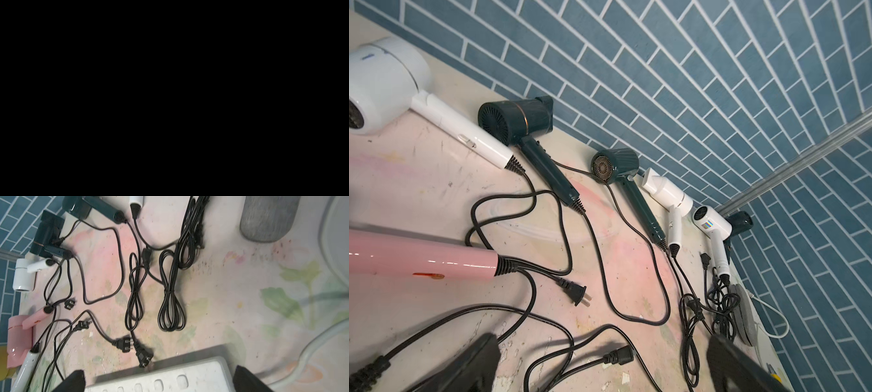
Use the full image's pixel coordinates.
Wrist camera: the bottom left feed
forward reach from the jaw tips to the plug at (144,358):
0.13 m
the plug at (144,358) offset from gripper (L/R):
left by 0.02 m
